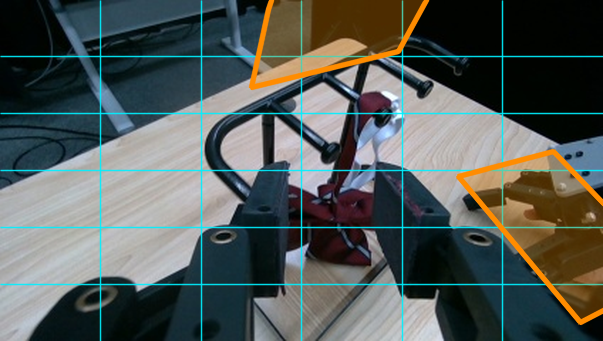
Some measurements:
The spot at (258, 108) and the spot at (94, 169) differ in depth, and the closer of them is the spot at (258, 108).
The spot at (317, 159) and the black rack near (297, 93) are 22.3 cm apart.
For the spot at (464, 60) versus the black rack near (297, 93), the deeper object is the spot at (464, 60).
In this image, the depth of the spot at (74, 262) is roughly 30.1 cm.
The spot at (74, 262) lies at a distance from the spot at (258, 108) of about 26.9 cm.
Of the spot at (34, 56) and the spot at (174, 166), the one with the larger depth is the spot at (34, 56).
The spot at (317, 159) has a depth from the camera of 40.4 cm.
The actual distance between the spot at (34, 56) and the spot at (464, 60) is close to 194.1 cm.
